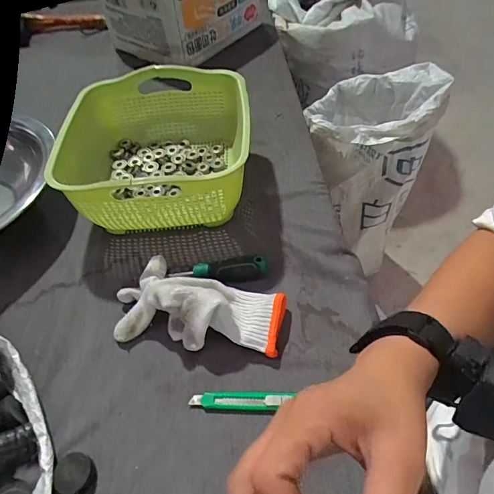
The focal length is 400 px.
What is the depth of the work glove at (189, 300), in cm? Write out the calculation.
Edges: (116, 295), (285, 314)
Actual span: about 18.3 cm
Span in the image = sqrt((285 - 116)^2 + (314 - 295)^2) = 170 px
Distance = focal length * actual span / span in the image = 400 * 18.3 / 170 = 43.1 cm
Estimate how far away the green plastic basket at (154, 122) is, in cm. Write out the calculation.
Edges: (51, 151), (249, 151)
Actual span: about 26.8 cm
Span in the image = 249 - 51 = 198 px
Distance = focal length * actual span / span in the image = 400 * 26.8 / 198 = 54.1 cm
